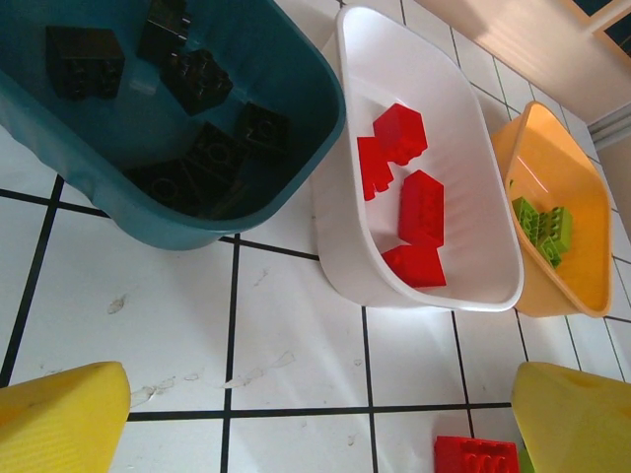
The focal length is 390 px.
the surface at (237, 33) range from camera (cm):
26.2
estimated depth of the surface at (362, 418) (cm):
25.0
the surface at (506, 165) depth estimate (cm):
35.7
